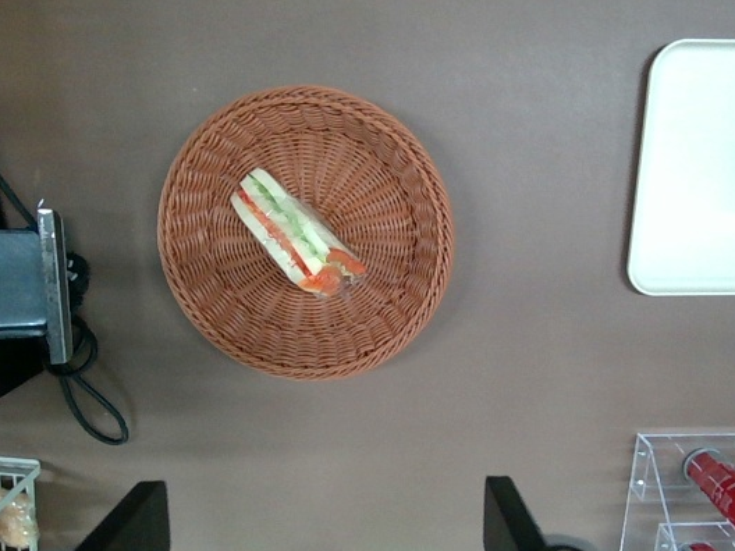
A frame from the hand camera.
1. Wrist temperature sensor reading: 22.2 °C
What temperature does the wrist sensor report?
22.2 °C
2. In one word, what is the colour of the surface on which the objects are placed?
Grey
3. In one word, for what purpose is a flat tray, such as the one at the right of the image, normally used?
Serving
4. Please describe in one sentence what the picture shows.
A wrapped sandwich lies in a round woven basket, with a white tray, a clear rack holding red cans and some dark cabling visible around it.
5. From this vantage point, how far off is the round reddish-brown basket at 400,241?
58.0cm
